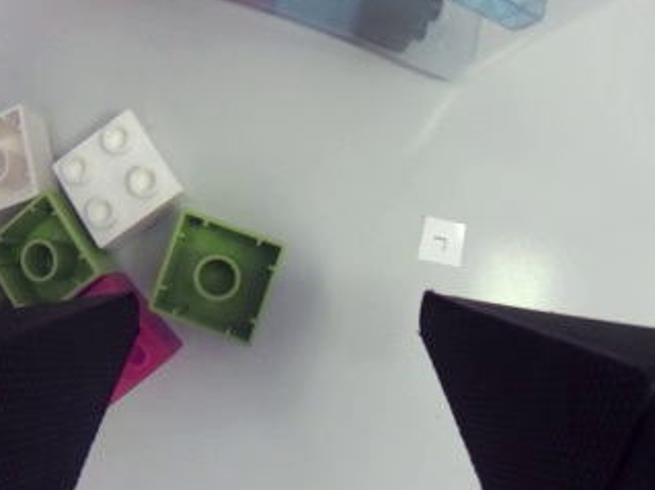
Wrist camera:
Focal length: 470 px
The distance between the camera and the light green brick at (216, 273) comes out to 13 cm.
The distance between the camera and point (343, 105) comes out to 16 cm.
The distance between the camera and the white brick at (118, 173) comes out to 13 cm.
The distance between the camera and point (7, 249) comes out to 12 cm.
